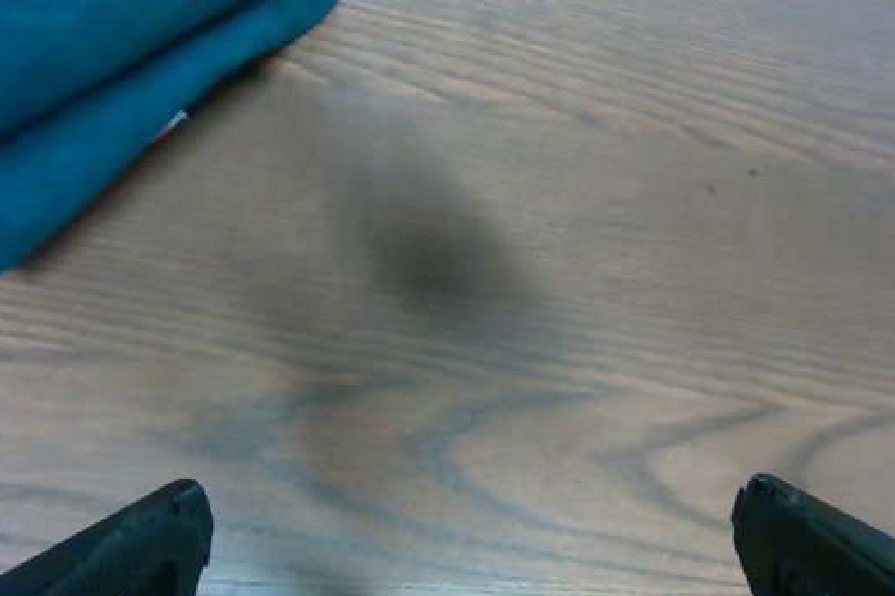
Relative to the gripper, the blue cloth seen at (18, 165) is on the left.
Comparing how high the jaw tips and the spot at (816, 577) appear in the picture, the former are higher.
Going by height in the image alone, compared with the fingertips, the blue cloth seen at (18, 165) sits higher.
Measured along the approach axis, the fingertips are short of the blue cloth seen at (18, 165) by 16 centimetres.
